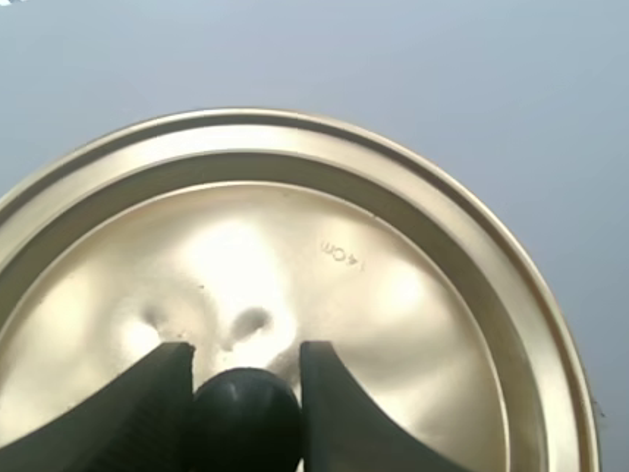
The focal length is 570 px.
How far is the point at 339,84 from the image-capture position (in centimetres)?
39.2

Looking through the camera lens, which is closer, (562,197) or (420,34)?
(420,34)

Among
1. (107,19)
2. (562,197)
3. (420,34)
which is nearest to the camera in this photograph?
(107,19)

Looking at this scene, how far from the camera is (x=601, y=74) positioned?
0.420m

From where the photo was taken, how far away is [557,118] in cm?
42.0

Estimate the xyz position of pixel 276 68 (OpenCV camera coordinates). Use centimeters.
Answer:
(-2.6, -11.4, 38.5)

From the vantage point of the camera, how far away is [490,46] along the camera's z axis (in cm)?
40.4

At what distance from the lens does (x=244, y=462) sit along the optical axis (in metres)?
0.114

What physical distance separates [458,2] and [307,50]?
11.3cm

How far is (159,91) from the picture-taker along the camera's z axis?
37.5cm

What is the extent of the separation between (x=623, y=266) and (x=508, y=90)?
169 millimetres

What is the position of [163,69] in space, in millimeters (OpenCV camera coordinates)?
(-100, -111, 374)

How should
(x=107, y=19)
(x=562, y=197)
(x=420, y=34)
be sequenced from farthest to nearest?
1. (x=562, y=197)
2. (x=420, y=34)
3. (x=107, y=19)

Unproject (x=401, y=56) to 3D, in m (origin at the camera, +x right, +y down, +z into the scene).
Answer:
(0.060, -0.126, 0.396)

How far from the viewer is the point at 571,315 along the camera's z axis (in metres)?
0.446

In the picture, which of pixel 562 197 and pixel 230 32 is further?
pixel 562 197

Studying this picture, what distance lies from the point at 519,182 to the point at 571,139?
0.051 metres

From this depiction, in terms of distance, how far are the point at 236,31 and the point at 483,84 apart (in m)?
0.178

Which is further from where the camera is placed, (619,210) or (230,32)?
(619,210)

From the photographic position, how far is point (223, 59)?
37.9cm

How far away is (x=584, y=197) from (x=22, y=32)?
1.351 ft

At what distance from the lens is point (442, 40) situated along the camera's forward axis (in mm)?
399

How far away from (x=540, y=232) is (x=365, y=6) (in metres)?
0.210
